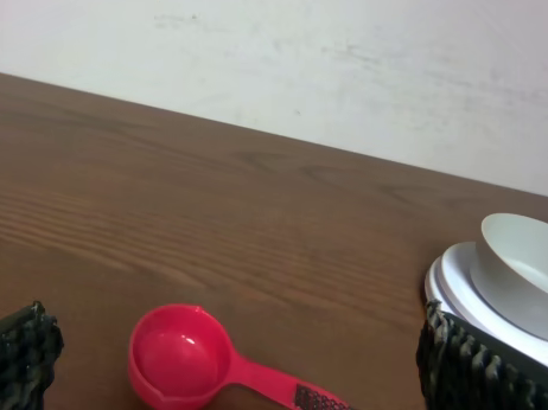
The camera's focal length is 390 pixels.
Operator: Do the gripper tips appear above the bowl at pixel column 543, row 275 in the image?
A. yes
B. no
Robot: B
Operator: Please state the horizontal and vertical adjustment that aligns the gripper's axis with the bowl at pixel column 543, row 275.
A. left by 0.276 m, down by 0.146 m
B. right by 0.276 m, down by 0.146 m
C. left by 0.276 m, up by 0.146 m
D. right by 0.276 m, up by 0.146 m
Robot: B
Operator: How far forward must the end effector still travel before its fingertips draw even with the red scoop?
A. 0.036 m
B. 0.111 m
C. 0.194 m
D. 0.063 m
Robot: B
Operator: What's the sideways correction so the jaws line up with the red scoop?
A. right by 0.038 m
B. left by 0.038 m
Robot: B
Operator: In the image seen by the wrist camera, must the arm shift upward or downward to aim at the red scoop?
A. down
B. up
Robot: A
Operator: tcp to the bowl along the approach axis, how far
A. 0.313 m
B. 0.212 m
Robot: B
